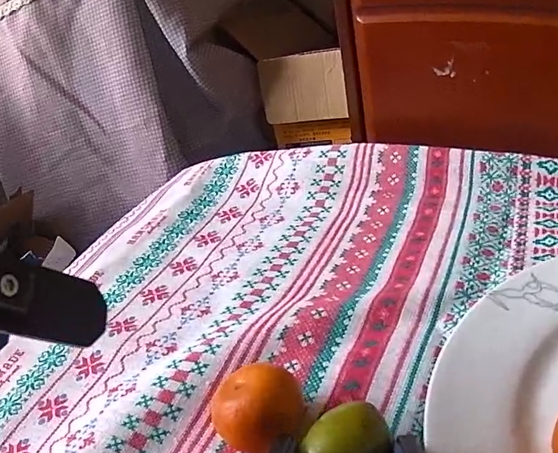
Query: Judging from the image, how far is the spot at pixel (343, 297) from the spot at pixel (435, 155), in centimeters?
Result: 13.0cm
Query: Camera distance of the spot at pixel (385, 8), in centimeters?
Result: 32.4cm
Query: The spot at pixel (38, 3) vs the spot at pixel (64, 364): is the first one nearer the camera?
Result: No
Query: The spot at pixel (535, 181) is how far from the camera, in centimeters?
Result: 29.1cm
